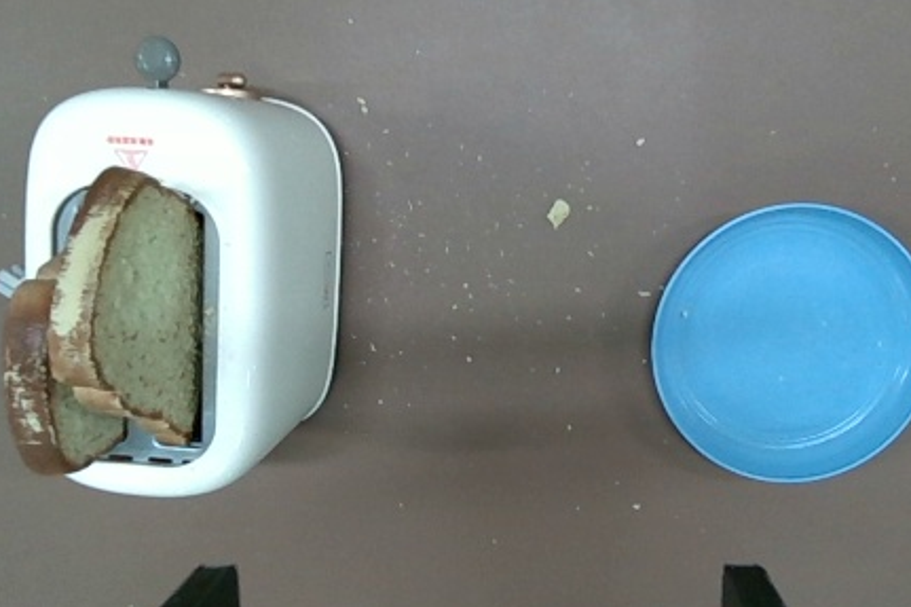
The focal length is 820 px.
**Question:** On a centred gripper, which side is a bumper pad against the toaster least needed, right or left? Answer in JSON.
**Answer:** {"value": "right"}

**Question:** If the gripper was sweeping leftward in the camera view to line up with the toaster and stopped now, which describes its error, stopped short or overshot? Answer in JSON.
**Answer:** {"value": "stopped short"}

